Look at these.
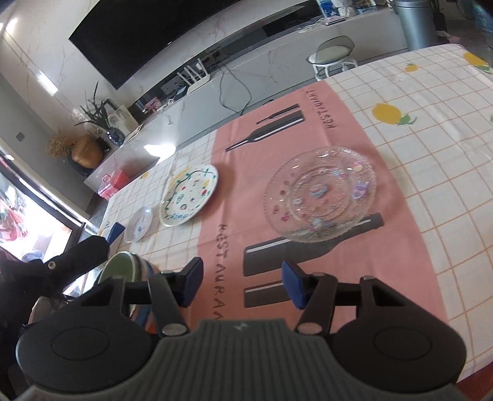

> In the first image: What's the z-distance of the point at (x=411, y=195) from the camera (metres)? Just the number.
0.207
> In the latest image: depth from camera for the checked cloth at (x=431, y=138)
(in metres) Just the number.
0.222
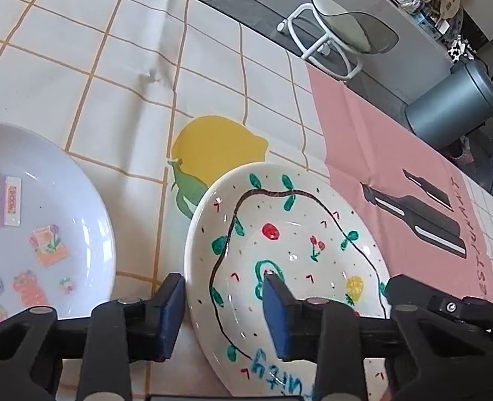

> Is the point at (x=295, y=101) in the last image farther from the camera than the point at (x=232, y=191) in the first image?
No.
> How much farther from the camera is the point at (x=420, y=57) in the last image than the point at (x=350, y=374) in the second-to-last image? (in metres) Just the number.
1.414
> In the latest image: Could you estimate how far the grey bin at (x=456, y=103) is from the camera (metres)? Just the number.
1.421
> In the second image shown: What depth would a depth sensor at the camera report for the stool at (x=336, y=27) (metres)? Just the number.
1.058
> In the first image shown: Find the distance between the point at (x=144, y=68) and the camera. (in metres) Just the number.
1.420
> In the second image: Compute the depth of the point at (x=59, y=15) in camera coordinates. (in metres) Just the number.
0.190
